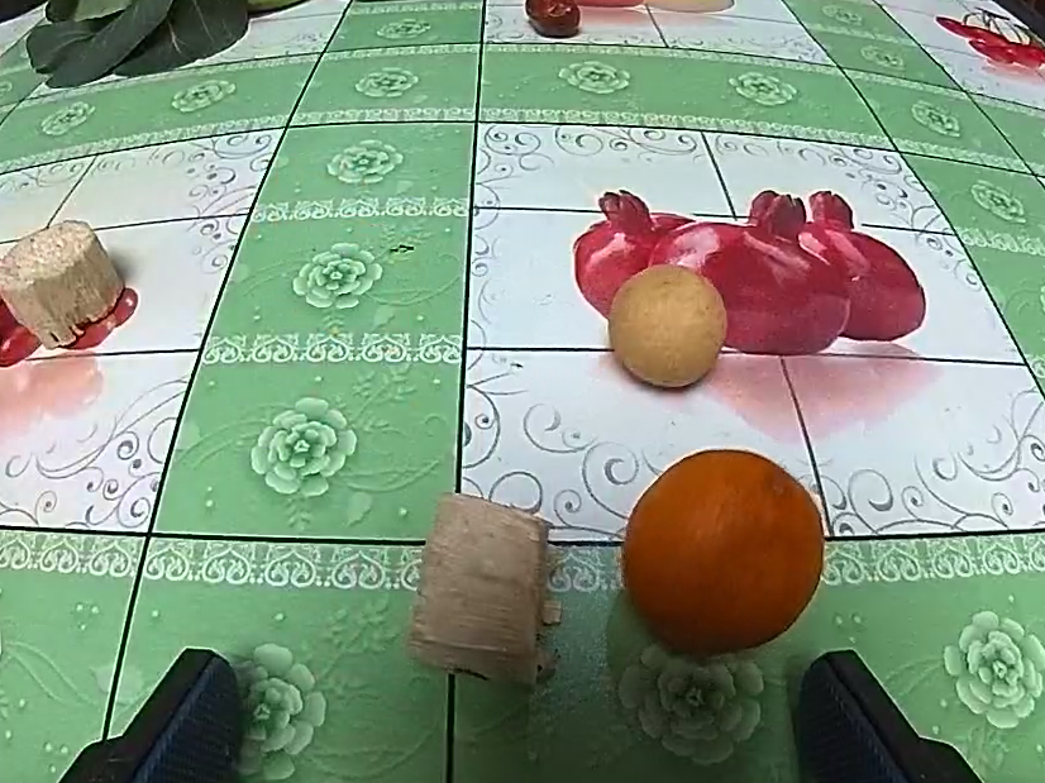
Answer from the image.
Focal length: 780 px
Hey, quick question: would the small brown round fruit at pixel (666, 320) be too wide for the gripper if the fingers open to 0.05 m?
[a] No
[b] Yes
-> [a]
Select farther or closer: relative to the camera, which way must the small dark fruit at pixel (553, 12) move to reach the beige rough chunk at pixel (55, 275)?
[a] farther
[b] closer
-> [b]
If the robot picked up the small dark fruit at pixel (553, 12) and carried it to the small brown round fruit at pixel (666, 320), would that object end up farther from the camera or closer to it than where it started?
[a] closer
[b] farther
-> [a]
